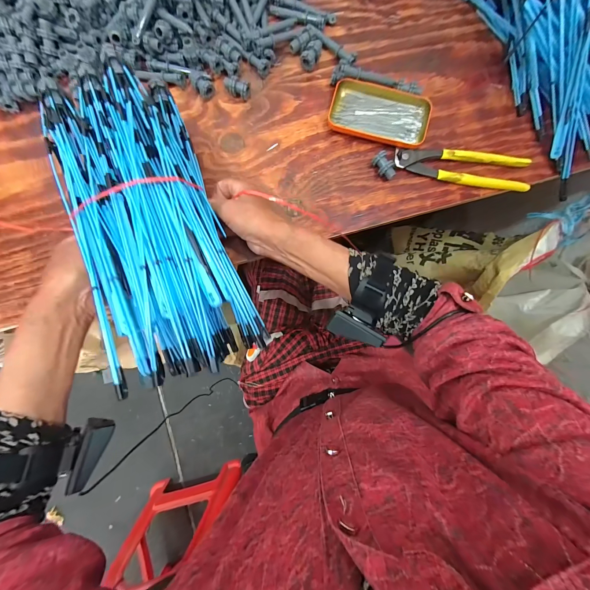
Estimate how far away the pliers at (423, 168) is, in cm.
38.1
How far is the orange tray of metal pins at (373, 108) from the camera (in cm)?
38.6
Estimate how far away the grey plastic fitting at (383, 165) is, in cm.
38.2
